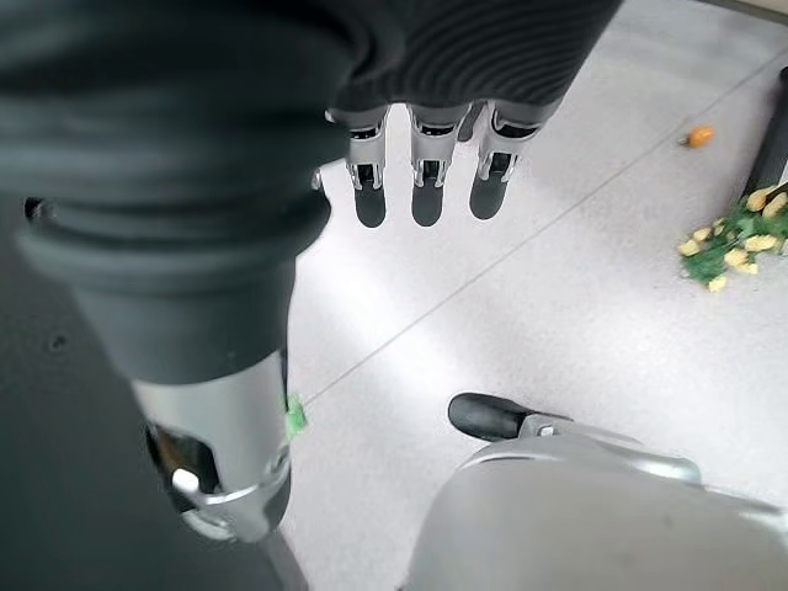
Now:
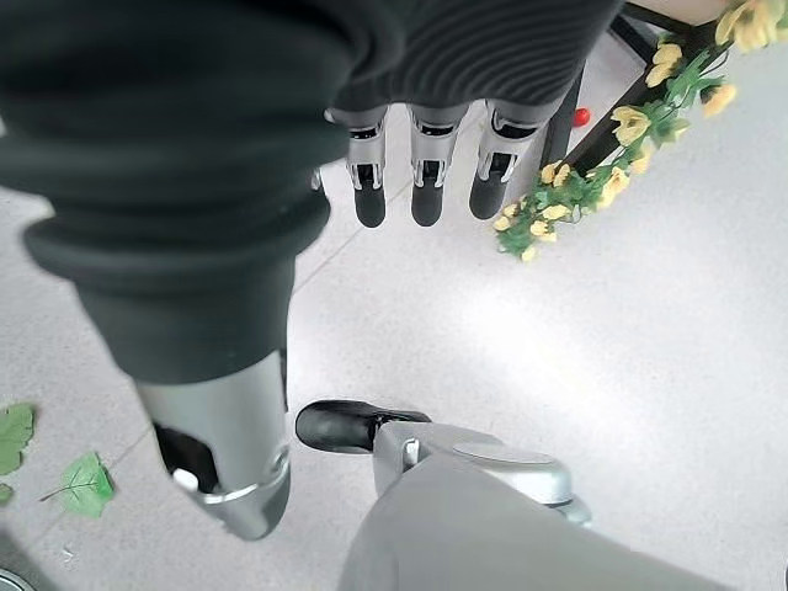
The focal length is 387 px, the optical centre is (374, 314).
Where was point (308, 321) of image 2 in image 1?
[467, 319]
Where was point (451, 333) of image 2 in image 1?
[611, 352]
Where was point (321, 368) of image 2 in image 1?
[475, 363]
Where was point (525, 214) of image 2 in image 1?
[719, 241]
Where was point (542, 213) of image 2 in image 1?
[743, 242]
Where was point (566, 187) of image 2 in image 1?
[780, 218]
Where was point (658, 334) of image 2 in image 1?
out of view
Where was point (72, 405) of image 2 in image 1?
hidden
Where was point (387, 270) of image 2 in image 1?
[551, 281]
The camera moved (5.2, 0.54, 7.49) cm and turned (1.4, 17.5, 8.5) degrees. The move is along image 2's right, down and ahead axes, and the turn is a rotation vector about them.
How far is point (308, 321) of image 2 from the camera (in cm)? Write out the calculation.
Same point in image 1: (467, 319)
Lens distortion: small
Corrected for the turn = (467, 319) rotated by (-1.4, -17.5, -8.5) degrees = (348, 323)
Disparity in x = 348 - 308 = 40 px
Pixels from centre = 348 - 374 = -26 px
Depth = (focal length · move right - pixels from centre · move ahead) / disparity = (387 · 5.2 - (-26) · 7.49) / 40 = (2012.4 - (-194.74)) / 40 = 2207.14 / 40 = 55.2 cm
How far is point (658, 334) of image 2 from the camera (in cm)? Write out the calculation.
Same point in image 1: out of view, so can't triangulate
Estimated depth ≈ 58.3 cm
